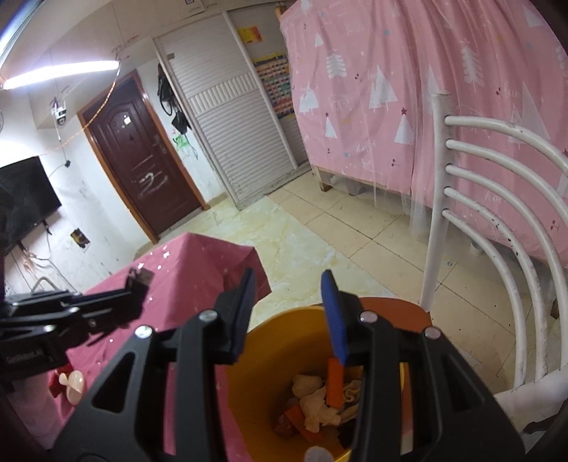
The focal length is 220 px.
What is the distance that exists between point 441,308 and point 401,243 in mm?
453

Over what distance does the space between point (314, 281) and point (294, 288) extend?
11.6cm

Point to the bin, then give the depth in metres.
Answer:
(270,331), 0.289 metres

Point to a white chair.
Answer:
(462, 199)

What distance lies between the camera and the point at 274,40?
1.658m

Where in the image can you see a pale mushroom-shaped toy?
(73, 384)

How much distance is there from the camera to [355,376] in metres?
0.302

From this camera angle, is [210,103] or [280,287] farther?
[210,103]

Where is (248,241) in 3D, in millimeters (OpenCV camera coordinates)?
(-306, 137, 1673)

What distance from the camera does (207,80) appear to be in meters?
1.562

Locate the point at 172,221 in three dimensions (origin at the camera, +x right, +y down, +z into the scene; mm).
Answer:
(-1470, -26, 2511)

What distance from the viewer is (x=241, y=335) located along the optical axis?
0.254ft

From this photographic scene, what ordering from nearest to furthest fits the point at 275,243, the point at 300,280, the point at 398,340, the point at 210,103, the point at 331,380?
the point at 398,340
the point at 331,380
the point at 300,280
the point at 275,243
the point at 210,103

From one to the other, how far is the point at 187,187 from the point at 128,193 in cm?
78.0

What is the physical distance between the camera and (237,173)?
203.3cm

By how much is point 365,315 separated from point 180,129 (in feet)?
6.974

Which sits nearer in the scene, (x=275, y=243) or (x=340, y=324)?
(x=340, y=324)

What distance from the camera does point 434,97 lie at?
201 mm

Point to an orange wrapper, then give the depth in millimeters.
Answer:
[336, 384], 288 millimeters

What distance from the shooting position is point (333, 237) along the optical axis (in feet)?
4.430

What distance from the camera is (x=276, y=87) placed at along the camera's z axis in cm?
188.4
